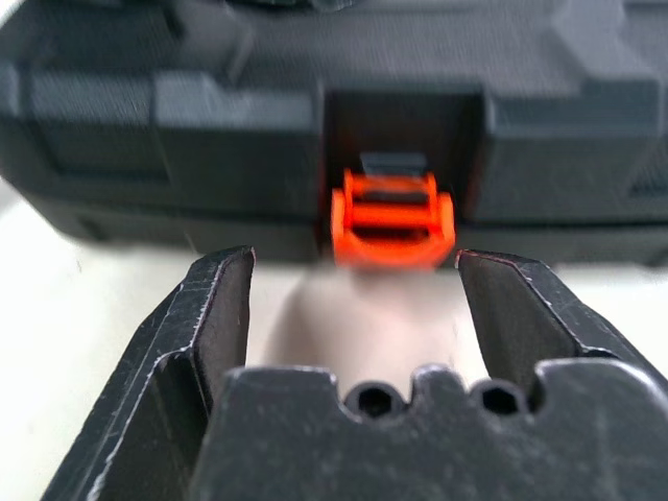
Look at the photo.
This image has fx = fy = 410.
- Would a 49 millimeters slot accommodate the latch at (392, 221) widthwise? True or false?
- true
